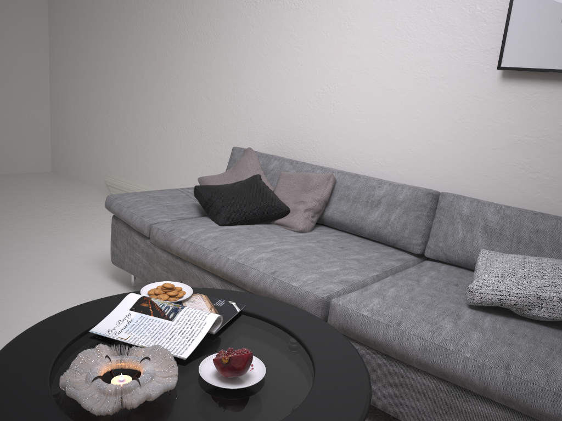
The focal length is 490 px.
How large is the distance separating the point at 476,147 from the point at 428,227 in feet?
1.69

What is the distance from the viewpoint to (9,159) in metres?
5.22

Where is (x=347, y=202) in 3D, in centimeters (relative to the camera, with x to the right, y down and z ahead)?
(25, -5, 259)

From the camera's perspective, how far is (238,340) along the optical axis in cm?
140

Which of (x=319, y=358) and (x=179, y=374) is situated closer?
(x=179, y=374)

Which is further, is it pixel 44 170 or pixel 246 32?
pixel 44 170

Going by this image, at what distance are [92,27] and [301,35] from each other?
2.62 m

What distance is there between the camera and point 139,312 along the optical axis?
55.8 inches

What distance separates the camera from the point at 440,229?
7.57 ft

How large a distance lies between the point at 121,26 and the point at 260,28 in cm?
175

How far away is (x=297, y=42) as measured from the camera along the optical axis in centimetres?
315

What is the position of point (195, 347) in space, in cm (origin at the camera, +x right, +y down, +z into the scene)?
(-28, 36, 130)

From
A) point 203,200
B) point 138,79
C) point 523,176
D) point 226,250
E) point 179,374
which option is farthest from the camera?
point 138,79

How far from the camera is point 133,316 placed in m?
1.41

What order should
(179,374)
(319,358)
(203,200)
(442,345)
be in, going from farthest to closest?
1. (203,200)
2. (442,345)
3. (319,358)
4. (179,374)

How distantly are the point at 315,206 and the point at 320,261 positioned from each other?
21.3 inches

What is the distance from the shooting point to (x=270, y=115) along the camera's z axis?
3.37 meters

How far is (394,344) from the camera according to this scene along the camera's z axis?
5.21 feet

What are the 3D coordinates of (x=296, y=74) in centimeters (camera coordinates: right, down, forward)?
(-3, -90, 319)

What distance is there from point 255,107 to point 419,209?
1.59 metres

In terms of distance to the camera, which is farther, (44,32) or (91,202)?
(44,32)

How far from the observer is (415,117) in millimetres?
2693

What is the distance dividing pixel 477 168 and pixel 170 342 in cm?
184
